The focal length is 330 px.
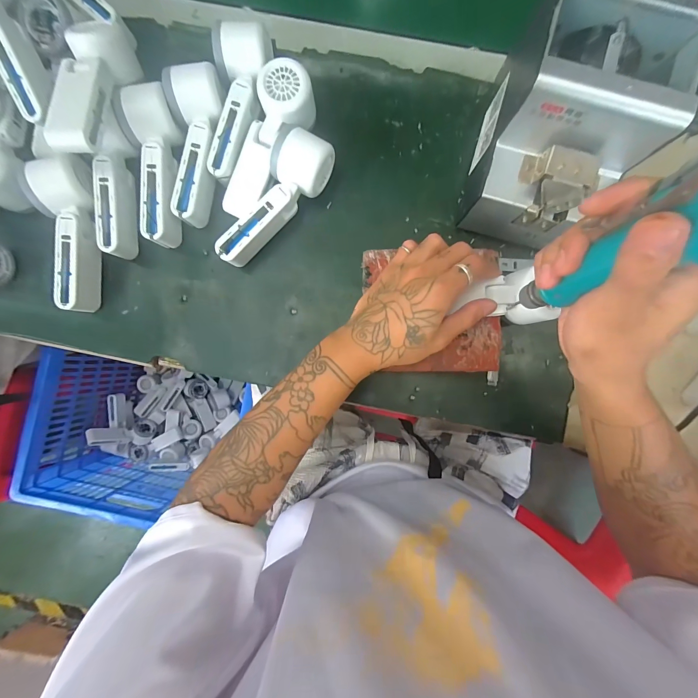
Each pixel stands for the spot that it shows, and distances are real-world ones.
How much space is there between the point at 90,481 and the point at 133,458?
15.7 cm

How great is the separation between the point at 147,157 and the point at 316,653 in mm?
465

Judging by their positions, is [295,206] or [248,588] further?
[295,206]

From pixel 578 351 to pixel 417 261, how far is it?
5.84 inches

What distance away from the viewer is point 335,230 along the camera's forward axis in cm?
39.0

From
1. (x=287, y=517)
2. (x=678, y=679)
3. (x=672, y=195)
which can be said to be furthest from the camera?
(x=287, y=517)

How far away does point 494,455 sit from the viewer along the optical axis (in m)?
0.532

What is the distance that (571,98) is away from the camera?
254 mm

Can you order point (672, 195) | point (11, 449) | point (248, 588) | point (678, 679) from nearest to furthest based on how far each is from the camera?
point (672, 195), point (678, 679), point (248, 588), point (11, 449)

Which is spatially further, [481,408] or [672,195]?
[481,408]

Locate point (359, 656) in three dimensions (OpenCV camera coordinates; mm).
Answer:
(7, 200, 213)

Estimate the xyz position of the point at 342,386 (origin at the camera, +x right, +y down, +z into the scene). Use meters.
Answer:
(-0.006, 0.034, 0.297)

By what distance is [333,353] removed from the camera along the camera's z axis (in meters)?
0.300

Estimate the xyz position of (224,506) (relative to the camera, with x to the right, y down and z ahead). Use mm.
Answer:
(-109, 138, 286)

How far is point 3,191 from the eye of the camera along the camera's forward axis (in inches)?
14.23

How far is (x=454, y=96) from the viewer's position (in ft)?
1.274

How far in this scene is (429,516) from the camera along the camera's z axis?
375 millimetres

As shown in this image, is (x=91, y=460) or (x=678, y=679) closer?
(x=678, y=679)

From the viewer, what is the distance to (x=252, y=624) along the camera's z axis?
269 millimetres

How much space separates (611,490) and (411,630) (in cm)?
21.0

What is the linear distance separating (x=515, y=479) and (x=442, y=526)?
257 millimetres

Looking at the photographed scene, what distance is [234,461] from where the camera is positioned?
0.293 m

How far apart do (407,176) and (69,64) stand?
36.4 cm
